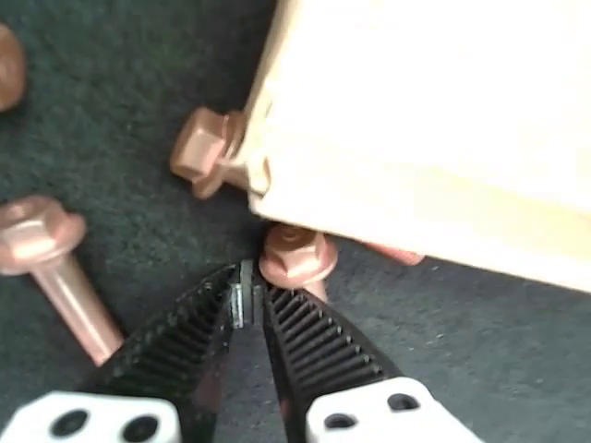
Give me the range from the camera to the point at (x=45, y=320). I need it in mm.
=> 128
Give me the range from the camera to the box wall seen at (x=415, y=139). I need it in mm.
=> 114
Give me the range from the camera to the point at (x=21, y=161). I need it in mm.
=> 109
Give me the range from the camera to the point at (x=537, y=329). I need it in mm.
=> 149
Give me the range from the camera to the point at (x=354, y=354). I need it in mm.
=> 94
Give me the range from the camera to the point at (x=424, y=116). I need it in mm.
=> 112
